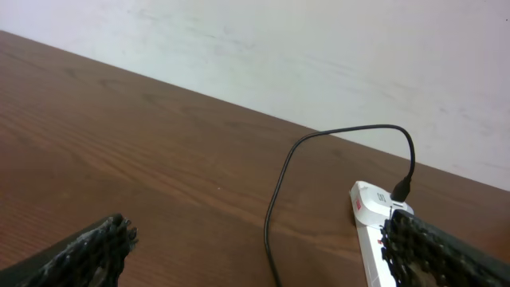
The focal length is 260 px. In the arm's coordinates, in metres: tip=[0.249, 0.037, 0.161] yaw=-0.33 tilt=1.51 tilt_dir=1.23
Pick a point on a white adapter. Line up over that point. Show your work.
White adapter: at (374, 206)
Going straight down, the gripper lands: below the picture
Gap right in the picture ≈ 0.181 m
Gap up in the picture ≈ 0.182 m
Picture right, in the arm's axes = (cos(yaw), sin(yaw)) = (cos(-0.33), sin(-0.33)) = (0.946, -0.324)
Picture up, in the arm's axes = (-sin(yaw), cos(yaw)) = (0.324, 0.946)
Move = gap right · picture right + gap up · picture up = 0.181 · (0.946, -0.324) + 0.182 · (0.324, 0.946) = (0.230, 0.114) m
Target = tip + move = (0.249, 0.037) + (0.230, 0.114) = (0.479, 0.151) m
Length of the move = √(0.230² + 0.114²) = 0.257 m
Lined up to begin with (within 0.02 m)? 0.257 ≥ 0.02, so no
